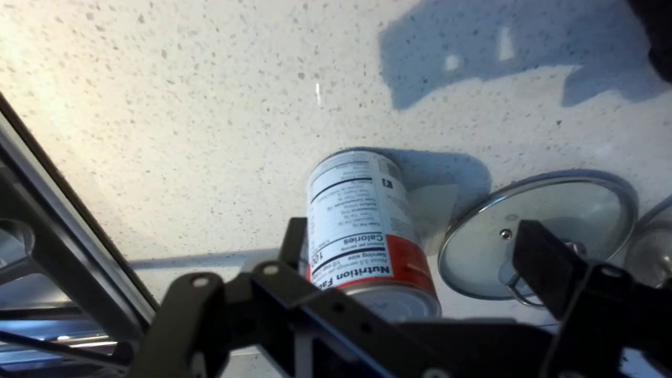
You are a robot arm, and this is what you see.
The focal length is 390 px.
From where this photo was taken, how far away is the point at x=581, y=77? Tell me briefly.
The point at x=581, y=77 sits 244 millimetres from the camera.
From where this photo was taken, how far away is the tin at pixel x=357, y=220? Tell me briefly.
The tin at pixel x=357, y=220 sits 220 millimetres from the camera.
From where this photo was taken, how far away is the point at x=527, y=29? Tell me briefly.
The point at x=527, y=29 sits 220 millimetres from the camera.
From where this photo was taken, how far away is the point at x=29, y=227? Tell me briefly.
The point at x=29, y=227 sits 255 millimetres from the camera.
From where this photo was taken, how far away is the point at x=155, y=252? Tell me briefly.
The point at x=155, y=252 sits 336 millimetres from the camera.
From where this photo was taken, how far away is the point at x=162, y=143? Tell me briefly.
The point at x=162, y=143 sits 257 millimetres from the camera.
